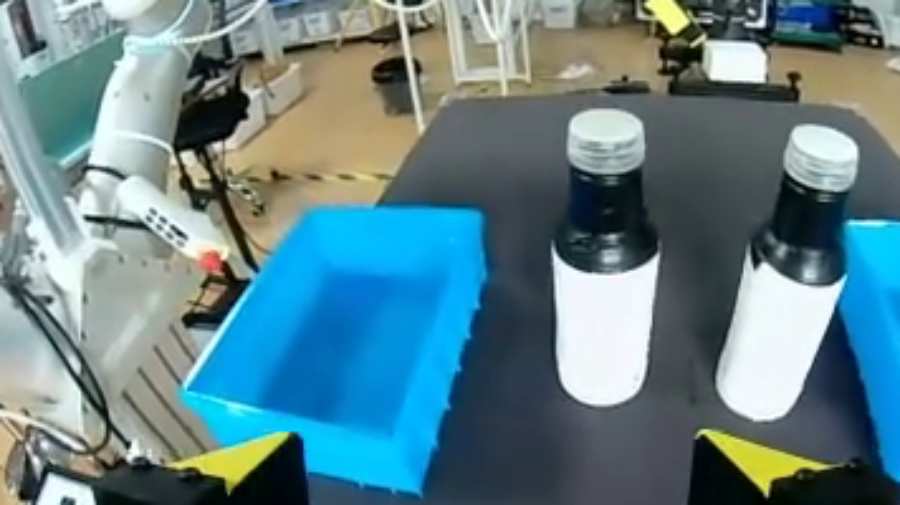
Which is the narrower of the two in the real world, the bottle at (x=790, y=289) or the cap at (x=605, y=137)?
Answer: The cap
In the photo, compared with the cap at (x=605, y=137), is the bottle down or up?
Answer: Down
quick one: does the cap at (x=605, y=137) move right or left to get to the bottle?
Answer: Right
